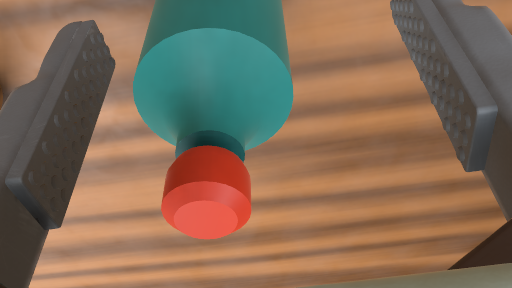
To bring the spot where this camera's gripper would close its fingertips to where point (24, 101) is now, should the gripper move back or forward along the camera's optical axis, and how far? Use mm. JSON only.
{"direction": "back", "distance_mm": 27}

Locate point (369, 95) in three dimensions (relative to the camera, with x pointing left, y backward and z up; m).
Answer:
(-0.086, -0.353, 0.037)

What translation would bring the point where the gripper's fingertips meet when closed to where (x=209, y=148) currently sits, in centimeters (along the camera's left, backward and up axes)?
(1.2, -2.7, -3.7)

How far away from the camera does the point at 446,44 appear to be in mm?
91

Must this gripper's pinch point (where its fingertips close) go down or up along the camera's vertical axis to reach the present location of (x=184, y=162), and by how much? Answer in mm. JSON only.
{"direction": "down", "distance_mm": 42}

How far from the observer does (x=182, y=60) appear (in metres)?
0.177

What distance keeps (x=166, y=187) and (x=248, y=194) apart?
0.027 meters

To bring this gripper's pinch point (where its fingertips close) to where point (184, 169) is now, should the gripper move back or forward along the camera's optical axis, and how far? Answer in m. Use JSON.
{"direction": "forward", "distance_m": 0.021}

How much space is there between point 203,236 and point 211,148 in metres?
0.030

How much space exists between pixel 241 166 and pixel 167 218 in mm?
30

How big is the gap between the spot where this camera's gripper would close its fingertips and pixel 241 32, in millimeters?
48

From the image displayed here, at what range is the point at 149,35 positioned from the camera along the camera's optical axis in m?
0.195

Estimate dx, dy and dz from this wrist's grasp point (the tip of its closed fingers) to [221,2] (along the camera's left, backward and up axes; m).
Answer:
(0.011, -0.060, 0.022)

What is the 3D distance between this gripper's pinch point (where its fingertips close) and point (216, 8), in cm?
6.1

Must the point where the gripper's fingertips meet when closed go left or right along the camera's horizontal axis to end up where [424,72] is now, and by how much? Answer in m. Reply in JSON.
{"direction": "right", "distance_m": 0.041}

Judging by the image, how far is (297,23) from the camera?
1.016ft

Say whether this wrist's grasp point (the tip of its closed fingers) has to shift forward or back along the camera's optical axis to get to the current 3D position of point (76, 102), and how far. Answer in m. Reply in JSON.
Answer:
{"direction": "back", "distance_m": 0.018}

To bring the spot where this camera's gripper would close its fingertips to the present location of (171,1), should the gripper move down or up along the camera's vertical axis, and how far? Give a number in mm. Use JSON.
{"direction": "up", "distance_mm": 26}

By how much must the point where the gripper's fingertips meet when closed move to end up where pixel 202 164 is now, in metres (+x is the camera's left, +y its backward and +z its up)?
(0.014, -0.020, -0.042)

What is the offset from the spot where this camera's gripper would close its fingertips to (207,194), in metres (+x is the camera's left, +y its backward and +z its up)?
(0.012, -0.015, -0.051)
